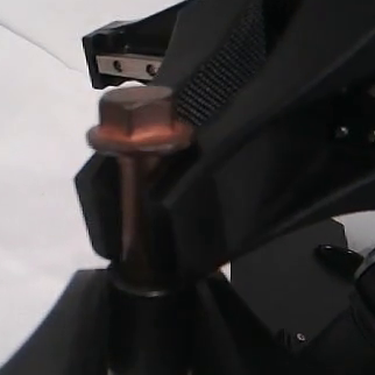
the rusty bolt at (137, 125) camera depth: 8.9 cm
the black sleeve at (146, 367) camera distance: 10.6 cm
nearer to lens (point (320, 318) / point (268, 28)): Point (268, 28)
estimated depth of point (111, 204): 10.2 cm
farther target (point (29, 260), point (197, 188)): Point (29, 260)
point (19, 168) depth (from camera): 57.0 cm
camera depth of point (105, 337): 10.6 cm
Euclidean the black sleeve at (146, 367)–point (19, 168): 49.4 cm
